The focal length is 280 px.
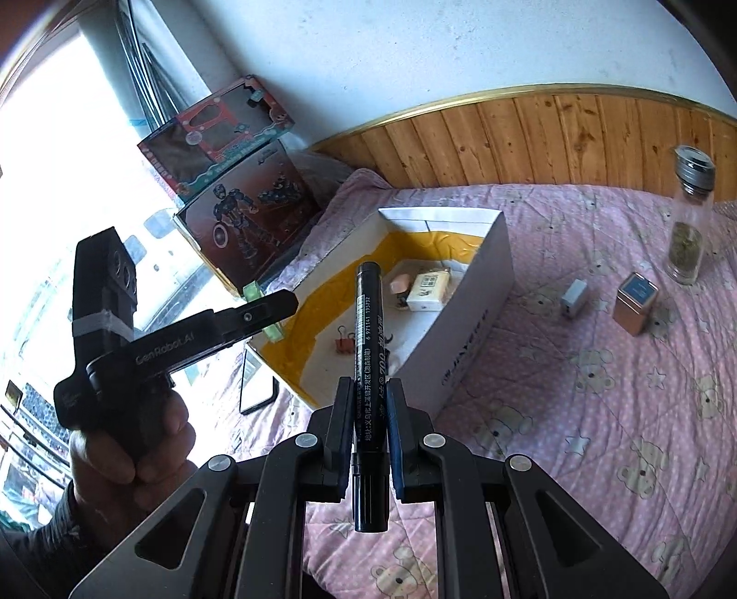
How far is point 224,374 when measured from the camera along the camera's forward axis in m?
0.654

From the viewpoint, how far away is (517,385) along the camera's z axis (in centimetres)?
28.3

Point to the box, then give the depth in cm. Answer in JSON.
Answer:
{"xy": [479, 318], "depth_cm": 30.6}

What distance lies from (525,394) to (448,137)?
0.540 metres

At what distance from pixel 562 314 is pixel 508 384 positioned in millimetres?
120

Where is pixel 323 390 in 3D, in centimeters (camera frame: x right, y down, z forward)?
(-6.2, 10.9, 40.1)

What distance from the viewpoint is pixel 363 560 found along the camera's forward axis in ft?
0.721

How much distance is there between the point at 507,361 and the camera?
312 mm

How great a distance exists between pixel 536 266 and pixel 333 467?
1.404ft

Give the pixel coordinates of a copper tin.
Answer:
(636, 303)

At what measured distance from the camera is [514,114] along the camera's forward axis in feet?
1.353

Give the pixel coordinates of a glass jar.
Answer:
[689, 217]

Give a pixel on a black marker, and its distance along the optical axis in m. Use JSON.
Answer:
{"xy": [369, 369], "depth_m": 0.115}

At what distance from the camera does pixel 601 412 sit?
20.2 centimetres

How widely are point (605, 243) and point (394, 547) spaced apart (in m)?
0.511

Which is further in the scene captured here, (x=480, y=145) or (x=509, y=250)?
(x=480, y=145)

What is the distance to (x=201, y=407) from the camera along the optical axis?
0.615 meters

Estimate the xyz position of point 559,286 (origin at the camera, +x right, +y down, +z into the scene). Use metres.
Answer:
(0.271, -0.041, 0.330)

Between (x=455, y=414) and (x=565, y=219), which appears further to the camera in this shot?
(x=565, y=219)

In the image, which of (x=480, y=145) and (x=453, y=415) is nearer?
(x=453, y=415)

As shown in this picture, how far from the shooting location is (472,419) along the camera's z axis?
0.288m
